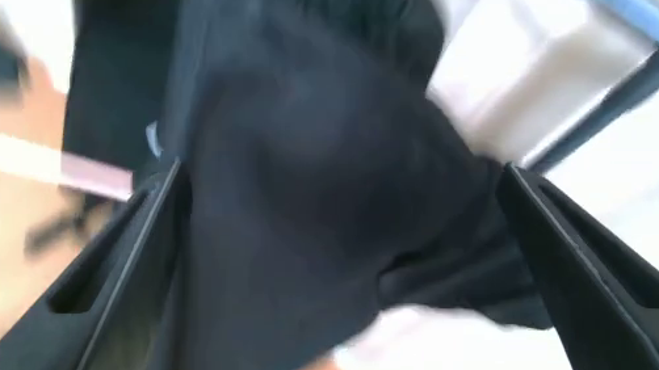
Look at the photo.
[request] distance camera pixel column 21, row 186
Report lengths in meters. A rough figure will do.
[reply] Around 1.10 m.
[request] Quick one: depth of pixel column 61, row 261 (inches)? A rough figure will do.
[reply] Around 42 in.
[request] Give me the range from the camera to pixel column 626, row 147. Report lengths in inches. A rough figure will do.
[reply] Around 22 in.
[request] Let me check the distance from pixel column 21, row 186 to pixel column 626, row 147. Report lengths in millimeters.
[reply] Around 1343 mm.
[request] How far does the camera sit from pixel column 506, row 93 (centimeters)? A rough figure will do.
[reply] Around 59 cm.
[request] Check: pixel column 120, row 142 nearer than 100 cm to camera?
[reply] Yes.
